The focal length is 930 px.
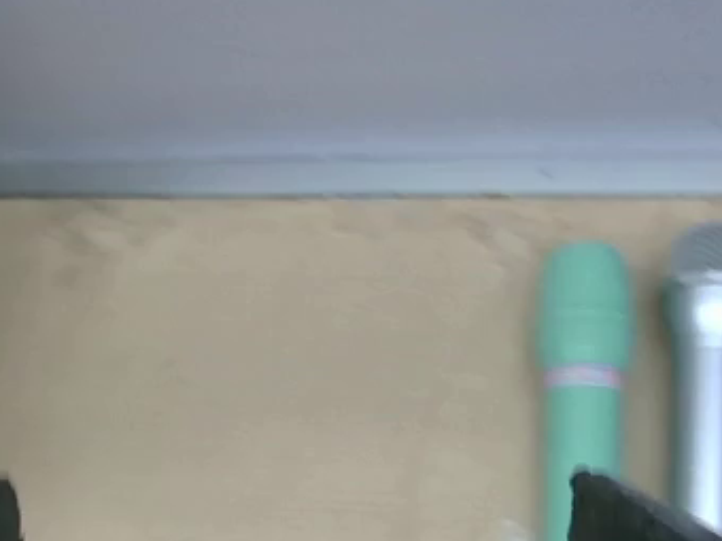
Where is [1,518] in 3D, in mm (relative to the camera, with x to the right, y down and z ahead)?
(-51, 35, 125)

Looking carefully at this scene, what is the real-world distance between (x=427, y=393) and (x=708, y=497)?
135 millimetres

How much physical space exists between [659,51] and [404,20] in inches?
4.53

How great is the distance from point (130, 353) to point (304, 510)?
0.426 feet

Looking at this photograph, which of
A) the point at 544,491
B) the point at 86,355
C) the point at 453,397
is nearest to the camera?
the point at 544,491

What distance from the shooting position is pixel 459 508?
427 mm

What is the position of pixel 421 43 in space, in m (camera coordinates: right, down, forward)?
(0.027, -0.103, 0.439)

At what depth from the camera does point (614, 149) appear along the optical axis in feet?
1.632

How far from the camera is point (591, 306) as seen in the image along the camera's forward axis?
0.421 m

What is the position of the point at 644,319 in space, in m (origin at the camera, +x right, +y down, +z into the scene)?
(0.136, 0.025, 0.454)

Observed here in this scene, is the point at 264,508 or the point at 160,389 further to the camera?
the point at 160,389

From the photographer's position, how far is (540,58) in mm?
443

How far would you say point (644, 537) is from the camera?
11.3cm

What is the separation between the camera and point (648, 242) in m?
0.472

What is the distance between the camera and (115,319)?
1.628ft

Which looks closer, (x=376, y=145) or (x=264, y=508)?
(x=264, y=508)

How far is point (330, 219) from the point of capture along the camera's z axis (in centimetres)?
50.4

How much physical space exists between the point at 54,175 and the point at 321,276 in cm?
18.0

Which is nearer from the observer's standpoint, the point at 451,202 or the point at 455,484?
the point at 455,484

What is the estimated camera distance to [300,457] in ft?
1.470

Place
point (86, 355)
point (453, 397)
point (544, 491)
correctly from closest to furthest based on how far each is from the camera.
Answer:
1. point (544, 491)
2. point (453, 397)
3. point (86, 355)

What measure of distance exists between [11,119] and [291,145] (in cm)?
16.0

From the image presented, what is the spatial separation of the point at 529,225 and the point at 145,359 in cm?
21.2
